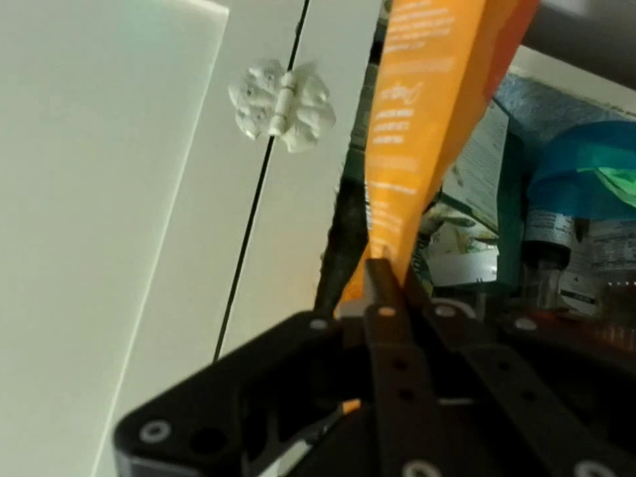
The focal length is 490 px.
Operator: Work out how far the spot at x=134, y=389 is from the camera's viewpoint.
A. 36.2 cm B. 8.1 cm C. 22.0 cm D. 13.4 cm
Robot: C
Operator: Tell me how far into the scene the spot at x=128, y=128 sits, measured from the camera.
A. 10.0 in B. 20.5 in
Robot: A
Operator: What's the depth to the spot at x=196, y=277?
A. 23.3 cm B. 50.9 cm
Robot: A
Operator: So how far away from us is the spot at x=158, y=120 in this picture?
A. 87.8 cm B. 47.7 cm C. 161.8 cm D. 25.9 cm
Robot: D
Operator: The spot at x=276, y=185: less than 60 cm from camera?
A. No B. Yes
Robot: B
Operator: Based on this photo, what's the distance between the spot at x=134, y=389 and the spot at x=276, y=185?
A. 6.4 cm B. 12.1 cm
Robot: B
